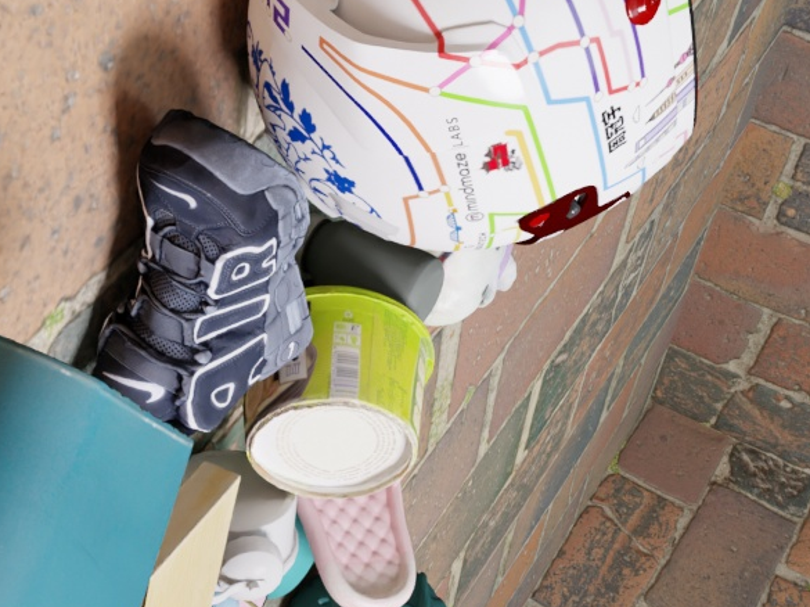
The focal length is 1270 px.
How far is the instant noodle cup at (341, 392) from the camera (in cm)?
89.2
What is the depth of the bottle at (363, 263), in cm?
93.1
